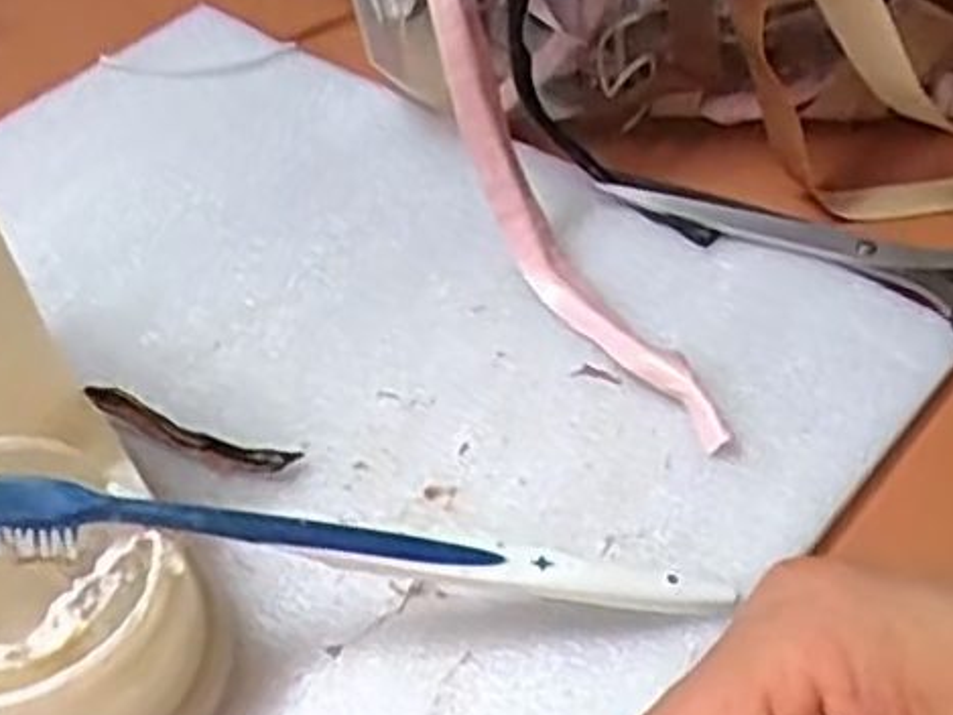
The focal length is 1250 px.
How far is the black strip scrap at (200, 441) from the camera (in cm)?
36.8
